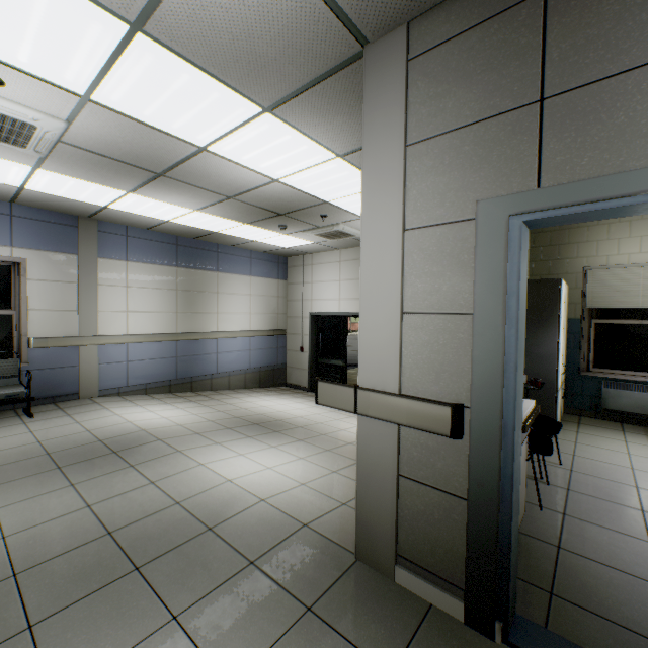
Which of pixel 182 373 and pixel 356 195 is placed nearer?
pixel 356 195

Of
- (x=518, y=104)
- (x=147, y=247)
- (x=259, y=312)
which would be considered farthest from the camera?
(x=259, y=312)

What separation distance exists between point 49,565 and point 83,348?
479cm

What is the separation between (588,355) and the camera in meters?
5.33

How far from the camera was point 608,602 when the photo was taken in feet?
6.02

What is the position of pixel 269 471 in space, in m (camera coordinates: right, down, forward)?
(-0.57, 1.55, 3.41)

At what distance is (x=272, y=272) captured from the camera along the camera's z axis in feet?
30.6

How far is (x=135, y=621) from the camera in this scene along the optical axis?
5.53 feet

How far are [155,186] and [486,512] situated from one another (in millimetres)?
4987

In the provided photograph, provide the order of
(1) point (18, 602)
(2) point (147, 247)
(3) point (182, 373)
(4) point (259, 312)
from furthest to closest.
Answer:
1. (4) point (259, 312)
2. (3) point (182, 373)
3. (2) point (147, 247)
4. (1) point (18, 602)

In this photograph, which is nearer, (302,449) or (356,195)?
(302,449)

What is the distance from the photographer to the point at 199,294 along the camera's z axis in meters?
7.62

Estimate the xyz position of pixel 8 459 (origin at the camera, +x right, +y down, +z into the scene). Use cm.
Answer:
(-339, 145, 348)

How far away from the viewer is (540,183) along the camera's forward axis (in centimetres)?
148

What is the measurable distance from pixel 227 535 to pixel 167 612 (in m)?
0.62

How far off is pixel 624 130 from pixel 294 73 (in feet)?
6.47

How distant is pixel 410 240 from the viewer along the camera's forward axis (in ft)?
6.20

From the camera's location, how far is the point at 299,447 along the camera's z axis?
4.29 m

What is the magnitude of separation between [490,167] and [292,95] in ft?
5.66

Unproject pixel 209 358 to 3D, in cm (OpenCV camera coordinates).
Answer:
(-279, 85, 786)

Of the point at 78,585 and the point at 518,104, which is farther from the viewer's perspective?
the point at 78,585

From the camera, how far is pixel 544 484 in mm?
3127

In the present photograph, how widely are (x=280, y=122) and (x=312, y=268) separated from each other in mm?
6241
